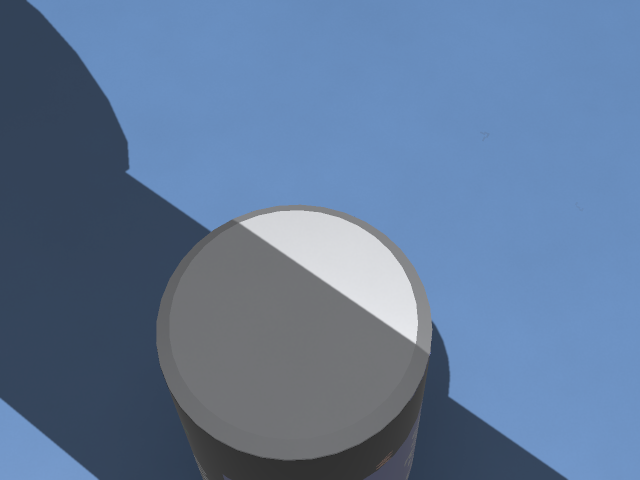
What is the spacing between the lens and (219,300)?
31.9cm

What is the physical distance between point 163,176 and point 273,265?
0.501ft

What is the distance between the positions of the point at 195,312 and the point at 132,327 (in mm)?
124

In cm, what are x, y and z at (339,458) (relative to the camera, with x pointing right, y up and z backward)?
(0.5, -5.6, -30.9)

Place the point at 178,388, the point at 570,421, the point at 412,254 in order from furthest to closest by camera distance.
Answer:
the point at 412,254
the point at 570,421
the point at 178,388

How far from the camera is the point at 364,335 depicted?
314mm

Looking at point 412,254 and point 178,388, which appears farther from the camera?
point 412,254

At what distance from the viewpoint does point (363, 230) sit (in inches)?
12.92

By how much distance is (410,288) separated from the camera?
32.0 cm

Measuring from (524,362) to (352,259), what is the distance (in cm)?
12.7

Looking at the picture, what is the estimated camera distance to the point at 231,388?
0.308 meters

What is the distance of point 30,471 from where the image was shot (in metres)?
0.412

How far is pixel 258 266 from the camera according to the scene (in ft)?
1.062

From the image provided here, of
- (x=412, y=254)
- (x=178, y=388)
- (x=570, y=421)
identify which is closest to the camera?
(x=178, y=388)

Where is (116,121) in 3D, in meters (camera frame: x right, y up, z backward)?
(-0.081, 0.047, -0.478)

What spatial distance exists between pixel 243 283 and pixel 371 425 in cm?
5.2

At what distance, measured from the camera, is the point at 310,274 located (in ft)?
1.058

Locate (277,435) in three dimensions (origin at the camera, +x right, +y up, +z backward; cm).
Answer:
(-1.1, -4.9, -30.2)

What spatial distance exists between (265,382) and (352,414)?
0.024m

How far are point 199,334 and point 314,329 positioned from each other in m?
0.030

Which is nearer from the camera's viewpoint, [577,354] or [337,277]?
[337,277]

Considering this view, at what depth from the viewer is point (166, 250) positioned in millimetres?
450
